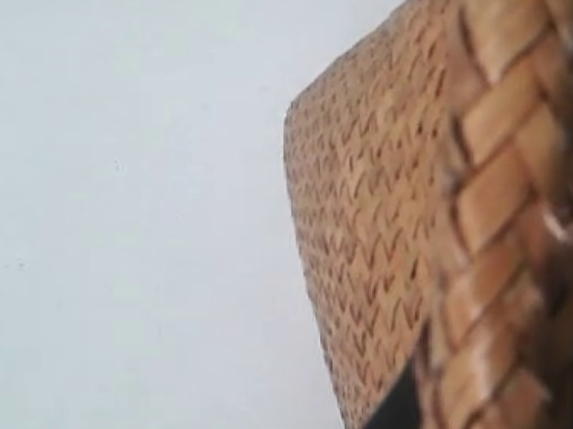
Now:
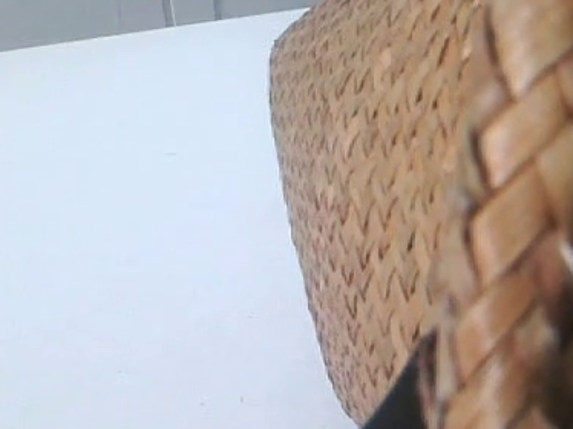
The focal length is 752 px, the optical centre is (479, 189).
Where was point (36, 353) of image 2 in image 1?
[154, 356]
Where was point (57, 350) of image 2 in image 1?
[174, 355]
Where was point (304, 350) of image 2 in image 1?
hidden
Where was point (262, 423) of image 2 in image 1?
out of view
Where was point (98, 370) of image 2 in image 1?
[213, 384]
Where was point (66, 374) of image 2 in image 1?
[183, 385]
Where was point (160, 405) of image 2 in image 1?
out of view
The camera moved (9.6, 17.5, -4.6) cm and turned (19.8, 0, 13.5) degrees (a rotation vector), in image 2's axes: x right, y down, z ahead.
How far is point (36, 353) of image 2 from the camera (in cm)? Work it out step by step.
Match in image 1: (154, 356)
Lens distortion: small
With the camera's turn undone = (154, 356) rotated by (-19.8, 0, -13.5) degrees = (187, 753)
Disparity in y = 753 − 353 = 400 px
Pixels from centre = 753 − 189 = 564 px
Depth = (focal length × move down − pixels from centre × move ahead) ÷ disparity = (752 × 17.5 − 564 × (-4.6)) ÷ 400 = (13160 − (-2594.4)) ÷ 400 = 15754.4 ÷ 400 = 39.4 cm
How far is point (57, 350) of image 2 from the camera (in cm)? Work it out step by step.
Match in image 1: (174, 355)
Lens distortion: small
With the camera's turn undone = (174, 355) rotated by (-19.8, 0, -13.5) degrees = (210, 746)
Disparity in y = 746 − 350 = 396 px
Pixels from centre = 746 − 189 = 557 px
Depth = (focal length × move down − pixels from centre × move ahead) ÷ disparity = (752 × 17.5 − 557 × (-4.6)) ÷ 396 = (13160 − (-2562.2)) ÷ 396 = 15722.2 ÷ 396 = 39.7 cm
